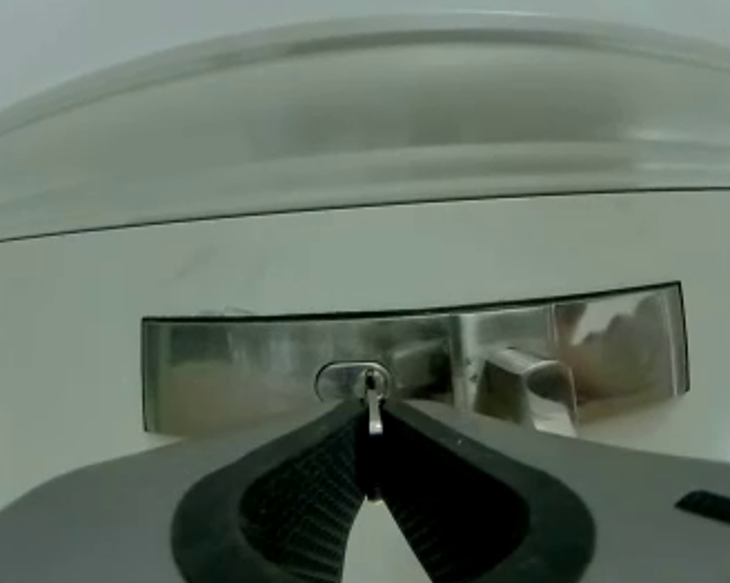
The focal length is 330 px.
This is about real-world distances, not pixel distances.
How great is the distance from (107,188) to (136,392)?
0.427ft

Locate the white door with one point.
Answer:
(392,7)

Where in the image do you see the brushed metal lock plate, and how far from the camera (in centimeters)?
(239,366), 17.3 centimeters

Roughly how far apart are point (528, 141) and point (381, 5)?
12.4 cm

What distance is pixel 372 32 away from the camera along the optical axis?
15.8 cm

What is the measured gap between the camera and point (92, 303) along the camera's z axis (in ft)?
0.605

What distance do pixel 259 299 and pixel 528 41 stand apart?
0.216 meters

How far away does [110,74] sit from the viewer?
16.8 cm

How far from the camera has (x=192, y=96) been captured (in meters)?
0.168

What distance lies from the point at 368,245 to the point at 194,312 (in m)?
0.102

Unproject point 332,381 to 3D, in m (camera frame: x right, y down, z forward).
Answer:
(-0.016, 0.045, 0.169)

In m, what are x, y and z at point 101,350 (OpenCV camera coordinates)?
(-0.165, 0.042, 0.183)

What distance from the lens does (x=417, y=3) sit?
16.2cm

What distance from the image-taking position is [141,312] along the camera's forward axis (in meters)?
0.179

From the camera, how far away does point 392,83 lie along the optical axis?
163 mm

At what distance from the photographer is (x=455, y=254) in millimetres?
173

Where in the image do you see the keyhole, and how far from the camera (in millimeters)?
[350, 379], 167 millimeters
